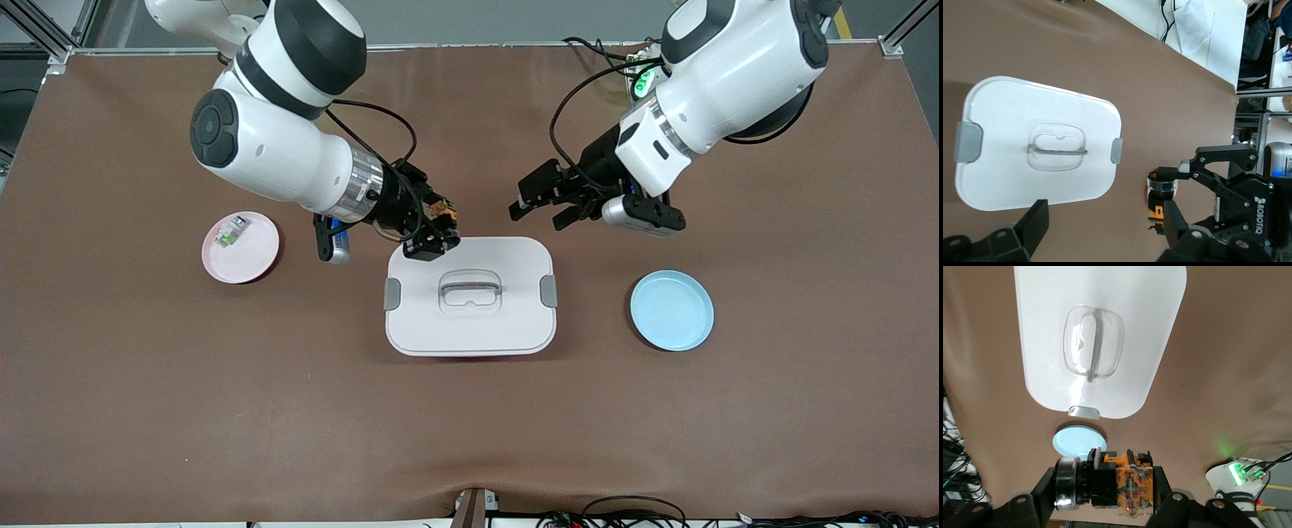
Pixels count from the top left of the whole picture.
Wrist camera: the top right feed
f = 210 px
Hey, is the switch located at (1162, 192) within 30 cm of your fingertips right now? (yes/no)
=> yes
